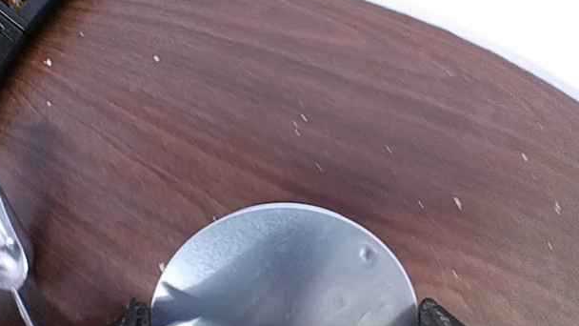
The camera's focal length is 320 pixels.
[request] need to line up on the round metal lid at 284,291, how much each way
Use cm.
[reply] Centering the claw on the round metal lid at 284,291 means moving it 0.0 cm left and 1.7 cm up.
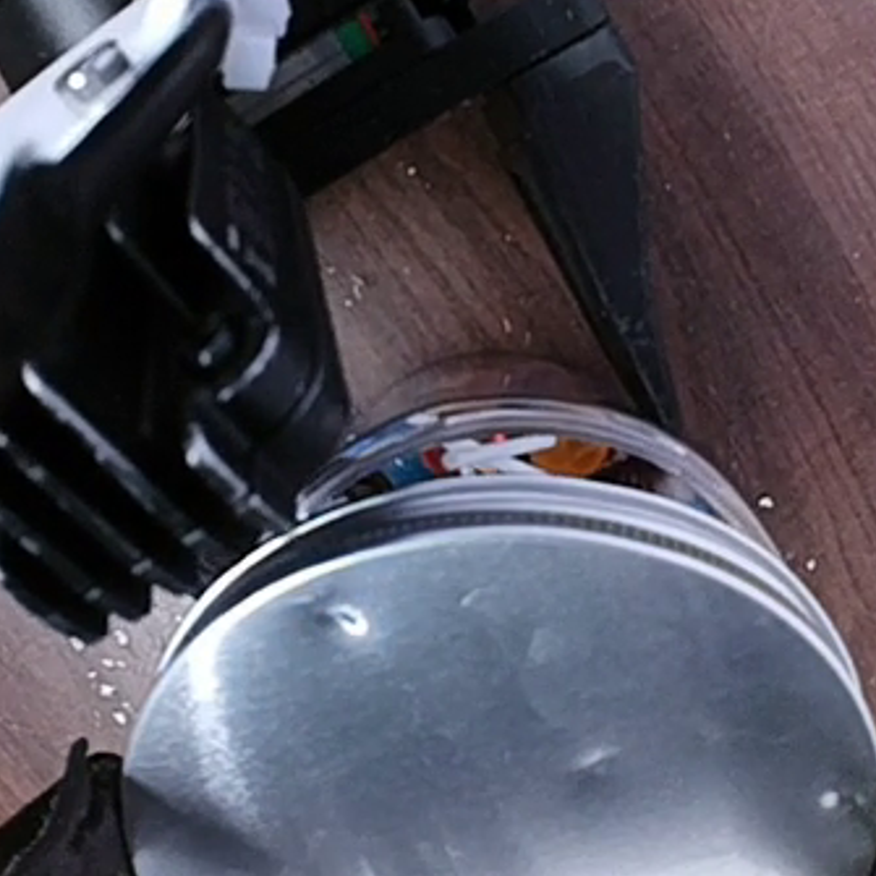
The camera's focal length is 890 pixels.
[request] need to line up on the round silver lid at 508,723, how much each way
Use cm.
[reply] Centering the claw on the round silver lid at 508,723 means moving it 0.0 cm right and 2.3 cm up.
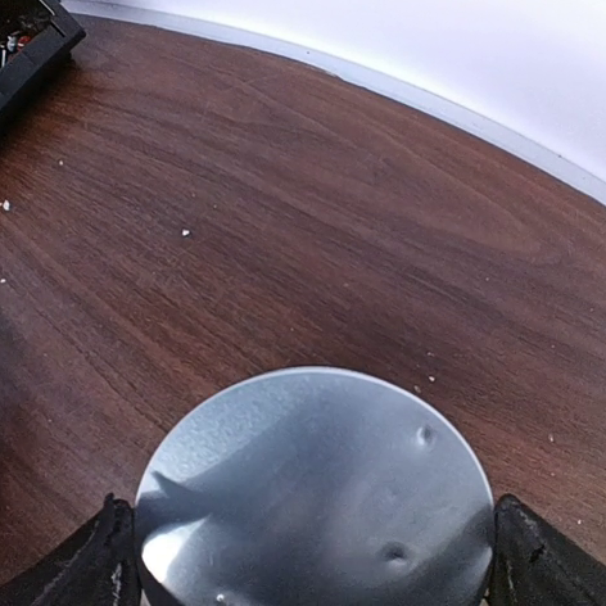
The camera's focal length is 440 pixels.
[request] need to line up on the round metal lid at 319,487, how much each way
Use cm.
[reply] Centering the claw on the round metal lid at 319,487 means moving it 0.1 cm right and 1.3 cm up.
